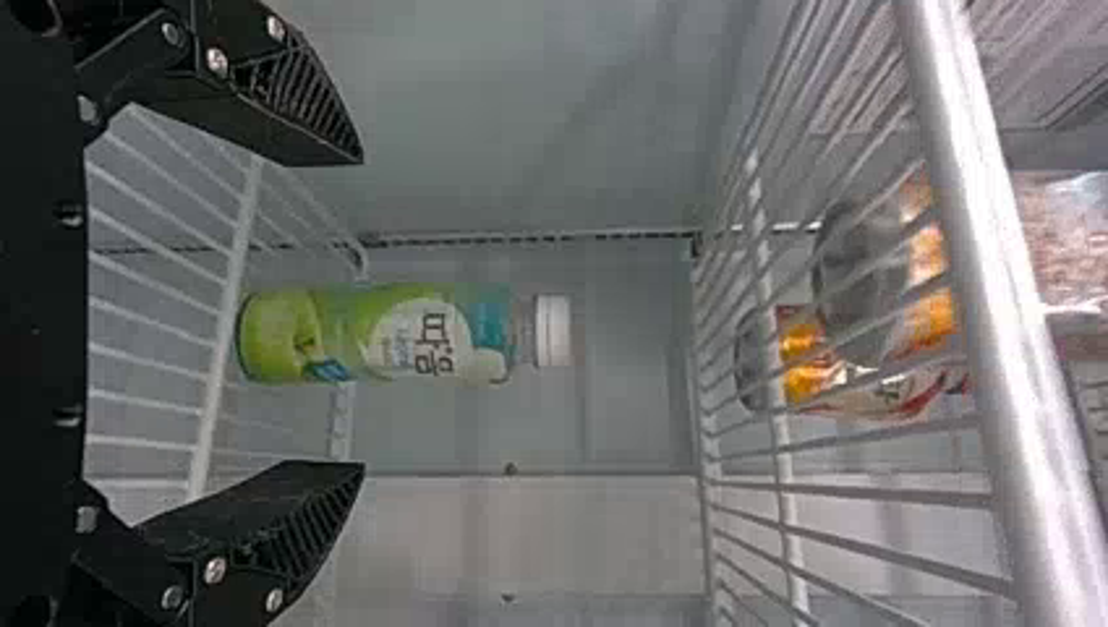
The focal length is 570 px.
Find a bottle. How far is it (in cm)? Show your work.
Position in the image: (385, 333)
Edges: (239, 333), (568, 333)
Apparent size = 568 - 239 = 329 px
Actual size ~ 17.3 cm
Distance from the camera = focal length * actual size / apparent size = 570 * 17.3 / 329 = 30.0 cm
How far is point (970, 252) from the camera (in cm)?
11.9
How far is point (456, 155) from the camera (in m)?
0.354
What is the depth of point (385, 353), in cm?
29.6
